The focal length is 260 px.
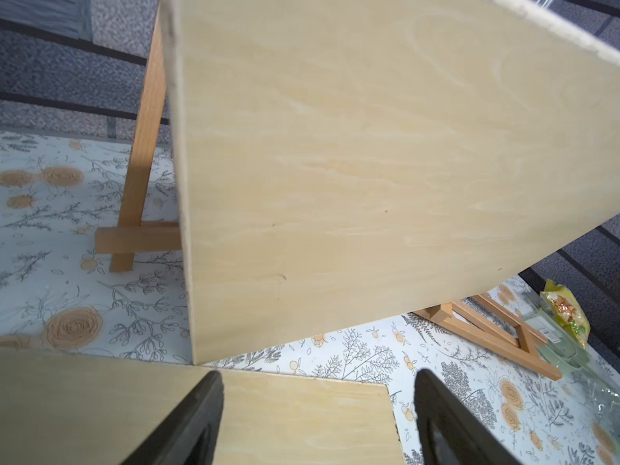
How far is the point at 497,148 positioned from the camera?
12.5 centimetres

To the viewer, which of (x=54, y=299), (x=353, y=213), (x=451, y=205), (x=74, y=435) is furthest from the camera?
(x=54, y=299)

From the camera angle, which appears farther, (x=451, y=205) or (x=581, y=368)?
(x=581, y=368)

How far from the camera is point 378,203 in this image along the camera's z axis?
13.4cm

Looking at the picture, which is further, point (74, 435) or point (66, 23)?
point (66, 23)

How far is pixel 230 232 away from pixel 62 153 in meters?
0.398

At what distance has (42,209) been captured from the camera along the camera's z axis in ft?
0.987

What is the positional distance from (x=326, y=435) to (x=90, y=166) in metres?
0.426

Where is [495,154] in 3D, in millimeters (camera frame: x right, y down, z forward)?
(91, -36, 128)

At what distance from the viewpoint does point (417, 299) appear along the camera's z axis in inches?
12.01

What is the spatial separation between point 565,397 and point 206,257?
25.07 inches

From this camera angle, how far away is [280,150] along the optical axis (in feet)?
0.298

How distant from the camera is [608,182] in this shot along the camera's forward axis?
0.649 ft

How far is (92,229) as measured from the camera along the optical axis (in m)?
0.310

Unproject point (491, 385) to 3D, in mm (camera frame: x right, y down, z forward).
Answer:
(274, 216, 396)

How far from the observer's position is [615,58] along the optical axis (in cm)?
9.9

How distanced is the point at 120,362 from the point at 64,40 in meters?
0.390

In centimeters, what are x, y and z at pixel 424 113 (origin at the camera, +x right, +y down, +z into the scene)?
(4.2, -4.1, 9.6)

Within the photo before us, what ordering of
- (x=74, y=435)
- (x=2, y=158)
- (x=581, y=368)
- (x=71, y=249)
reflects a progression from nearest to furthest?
(x=74, y=435), (x=71, y=249), (x=2, y=158), (x=581, y=368)

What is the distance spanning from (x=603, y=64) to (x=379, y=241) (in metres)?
0.117

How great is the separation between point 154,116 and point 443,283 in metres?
0.332

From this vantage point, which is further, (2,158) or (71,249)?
(2,158)

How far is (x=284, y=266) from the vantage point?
0.510 ft
